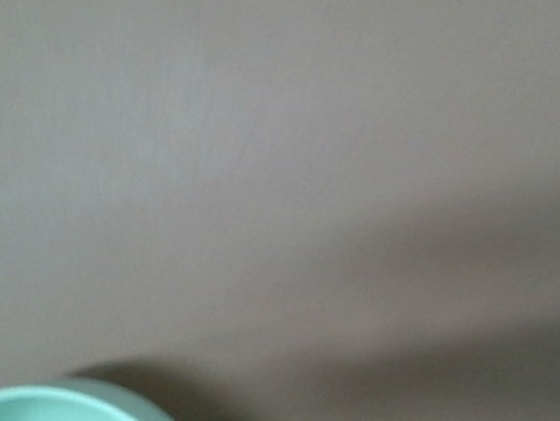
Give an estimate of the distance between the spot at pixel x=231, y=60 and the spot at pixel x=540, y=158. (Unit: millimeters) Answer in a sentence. It comes to 144 mm.
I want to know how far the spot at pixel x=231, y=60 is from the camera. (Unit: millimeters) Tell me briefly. Close to 279 mm.
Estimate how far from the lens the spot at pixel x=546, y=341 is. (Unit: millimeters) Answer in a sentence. The camera is 266 mm from the spot at pixel x=546, y=341.
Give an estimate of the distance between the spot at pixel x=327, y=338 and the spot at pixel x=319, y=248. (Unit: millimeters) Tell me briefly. Somewhere around 42 mm.
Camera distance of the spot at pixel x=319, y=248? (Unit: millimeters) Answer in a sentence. I'd say 279 mm.
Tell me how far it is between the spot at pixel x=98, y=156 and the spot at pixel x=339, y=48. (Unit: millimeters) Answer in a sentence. They're about 122 mm apart.
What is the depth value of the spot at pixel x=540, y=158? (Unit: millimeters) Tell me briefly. Depth: 262 mm.
